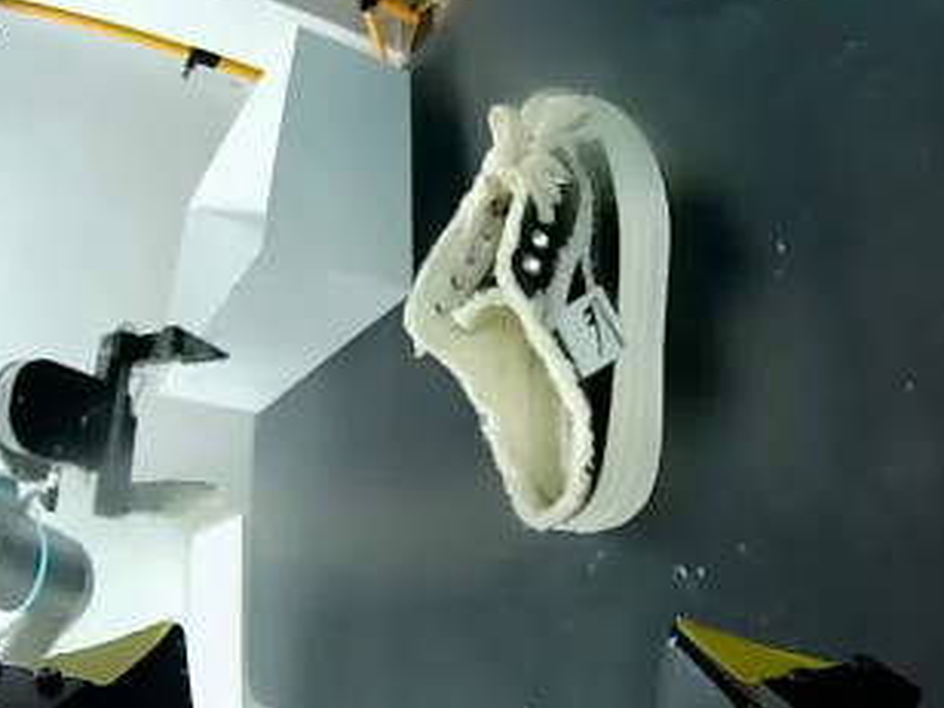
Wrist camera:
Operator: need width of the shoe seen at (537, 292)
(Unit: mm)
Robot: 139 mm
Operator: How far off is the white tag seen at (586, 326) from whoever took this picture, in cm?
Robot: 30.0 cm
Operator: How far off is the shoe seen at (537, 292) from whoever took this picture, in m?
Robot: 0.292 m
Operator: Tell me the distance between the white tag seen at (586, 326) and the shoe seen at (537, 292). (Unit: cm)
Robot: 3.0 cm
